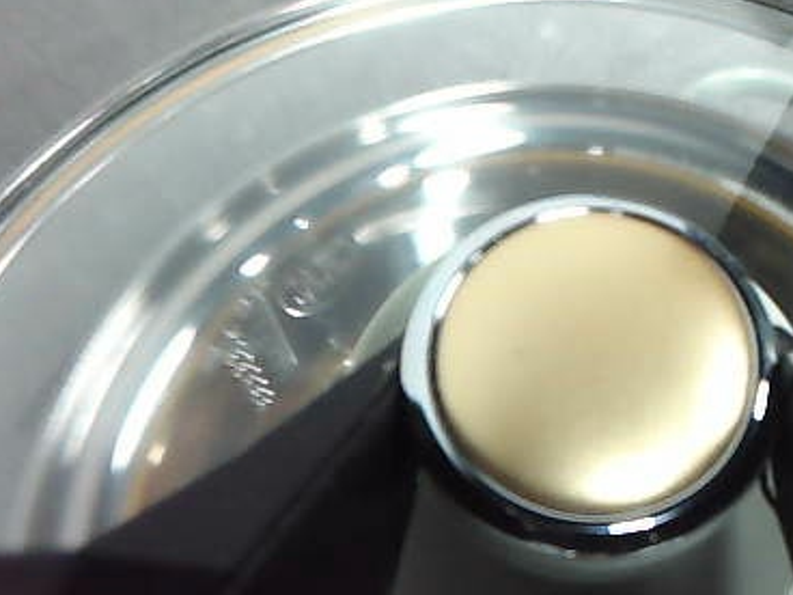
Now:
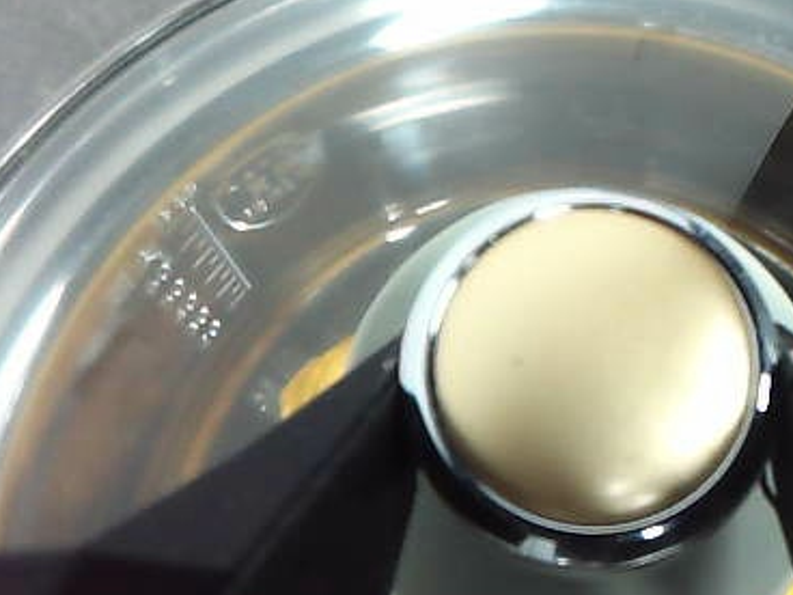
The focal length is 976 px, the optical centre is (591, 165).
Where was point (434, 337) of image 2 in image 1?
moved
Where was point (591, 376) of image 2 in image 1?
moved
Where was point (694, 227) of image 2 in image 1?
moved
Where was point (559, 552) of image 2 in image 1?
moved
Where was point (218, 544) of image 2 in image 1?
on the gripper
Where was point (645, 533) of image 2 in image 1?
moved
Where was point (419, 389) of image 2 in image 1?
moved
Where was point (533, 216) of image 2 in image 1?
moved
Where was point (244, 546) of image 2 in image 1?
on the gripper
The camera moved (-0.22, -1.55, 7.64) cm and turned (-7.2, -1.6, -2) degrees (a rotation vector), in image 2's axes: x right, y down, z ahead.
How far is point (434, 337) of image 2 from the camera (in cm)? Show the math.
Same point in image 1: it moved, so can't triangulate
Estimated depth ~ 11.1 cm
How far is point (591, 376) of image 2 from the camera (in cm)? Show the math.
Same point in image 1: it moved, so can't triangulate
Estimated depth ~ 10.6 cm
